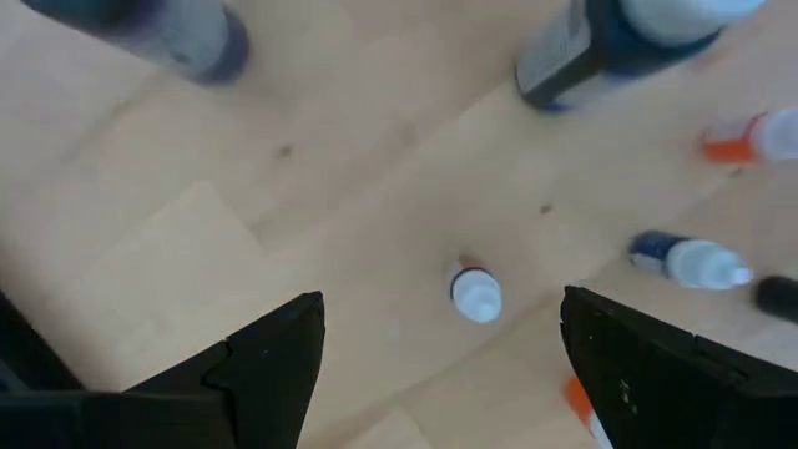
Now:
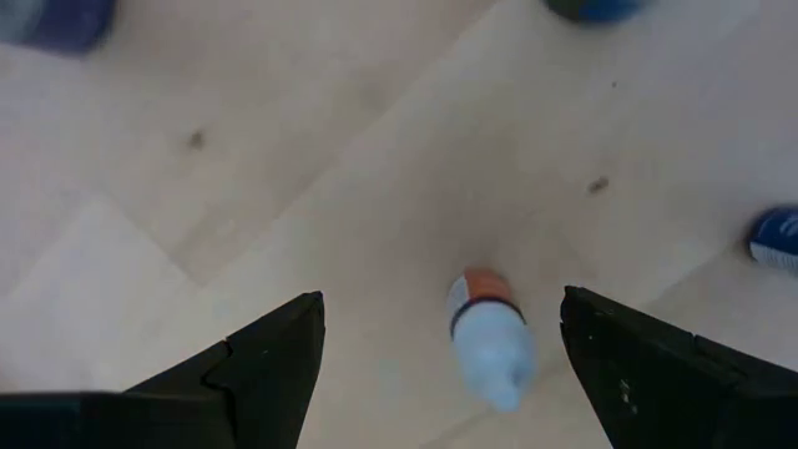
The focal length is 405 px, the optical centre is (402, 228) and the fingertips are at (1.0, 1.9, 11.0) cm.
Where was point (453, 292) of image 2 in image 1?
[450, 268]
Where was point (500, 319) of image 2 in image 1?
[482, 282]
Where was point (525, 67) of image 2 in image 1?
[506, 133]
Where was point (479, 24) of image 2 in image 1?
[480, 103]
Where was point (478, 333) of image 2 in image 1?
[467, 291]
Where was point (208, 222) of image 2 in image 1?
[281, 209]
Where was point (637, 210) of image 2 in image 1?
[568, 226]
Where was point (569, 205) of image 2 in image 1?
[526, 220]
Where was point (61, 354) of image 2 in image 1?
[143, 298]
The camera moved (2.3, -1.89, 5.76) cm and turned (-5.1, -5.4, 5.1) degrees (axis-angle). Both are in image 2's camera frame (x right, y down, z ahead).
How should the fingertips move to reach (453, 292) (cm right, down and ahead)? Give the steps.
Same point in image 1: (450, 268)
Lens distortion: small
With the camera's turn undone = (450, 268) rotated by (5.1, 5.4, -5.1) degrees = (491, 226)
Parallax in y = 226 - 292 = -66 px
Pixels from centre = 226 - 228 = -2 px
Depth = (focal length * move down - pixels from centre * move ahead) / parallax = (405 * (-1.89) - (-2) * 5.76) / (-66) = (-765.45 - (-11.52)) / (-66) = -753.93 / (-66) = 11.4 cm
Right of the camera = (x - centre x) * depth / focal length = (453 - 402) * 11.4 / 405 = 1.4 cm
Down from the camera = (y - centre y) * depth / focal length = (292 - 228) * 11.4 / 405 = 1.8 cm
From the fingertips = (right, down, depth) - fingertips = (1.4, 1.8, 11.4) - (1.0, 1.9, 11.0) = (0.4, -0.1, 0.4) cm
If I closed now, would that point be between the fingertips? yes
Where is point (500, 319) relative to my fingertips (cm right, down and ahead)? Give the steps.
Same point in image 1: (482, 282)
Lens distortion: small
With the camera's turn undone = (482, 282) rotated by (5.1, 5.4, -5.1) degrees = (525, 237)
Parallax in y = 237 - 319 = -82 px
Pixels from centre = 237 - 228 = 9 px
Depth = (focal length * move down - pixels from centre * move ahead) / parallax = (405 * (-1.89) - 9 * 5.76) / (-82) = (-765.45 - 51.84) / (-82) = -817.29 / (-82) = 10.0 cm
Right of the camera = (x - centre x) * depth / focal length = (500 - 402) * 10.0 / 405 = 2.4 cm
Down from the camera = (y - centre y) * depth / focal length = (319 - 228) * 10.0 / 405 = 2.2 cm
From the fingertips = (right, down, depth) - fingertips = (2.4, 2.2, 10.0) - (1.0, 1.9, 11.0) = (1.4, 0.3, -1.0) cm
If I closed now, would that point be between the fingertips? yes
